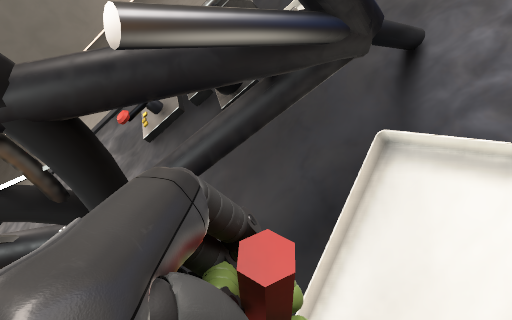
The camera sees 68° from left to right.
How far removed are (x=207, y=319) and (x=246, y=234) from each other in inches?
3.07

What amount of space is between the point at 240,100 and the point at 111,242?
0.434 meters

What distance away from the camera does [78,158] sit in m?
0.472

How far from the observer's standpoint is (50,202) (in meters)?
0.528

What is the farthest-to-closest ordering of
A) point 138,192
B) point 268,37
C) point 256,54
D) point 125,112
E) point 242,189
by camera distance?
point 125,112
point 242,189
point 256,54
point 268,37
point 138,192

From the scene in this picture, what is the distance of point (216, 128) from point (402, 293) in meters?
0.304

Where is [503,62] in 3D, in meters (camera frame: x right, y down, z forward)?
(0.315, -0.124, 0.486)

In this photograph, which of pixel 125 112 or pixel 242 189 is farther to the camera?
pixel 125 112

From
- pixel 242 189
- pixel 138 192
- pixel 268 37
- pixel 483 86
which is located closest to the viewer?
pixel 138 192

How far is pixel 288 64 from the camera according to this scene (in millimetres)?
458

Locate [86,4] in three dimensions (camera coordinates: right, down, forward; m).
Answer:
(-2.325, -2.133, 5.227)

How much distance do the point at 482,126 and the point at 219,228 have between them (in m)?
0.425

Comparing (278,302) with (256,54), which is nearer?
(278,302)

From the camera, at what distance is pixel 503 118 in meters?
0.451

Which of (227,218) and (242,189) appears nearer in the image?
(227,218)

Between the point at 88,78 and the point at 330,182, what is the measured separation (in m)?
0.349

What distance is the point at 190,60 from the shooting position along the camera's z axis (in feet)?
1.395

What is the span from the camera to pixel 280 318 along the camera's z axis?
0.156m

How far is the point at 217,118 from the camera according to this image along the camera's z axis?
1.725ft

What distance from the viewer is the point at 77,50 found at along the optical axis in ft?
18.361

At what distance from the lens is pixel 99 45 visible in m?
5.194

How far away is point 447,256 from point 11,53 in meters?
6.393

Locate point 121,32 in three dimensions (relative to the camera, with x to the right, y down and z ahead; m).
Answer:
(-0.100, -0.095, 0.284)
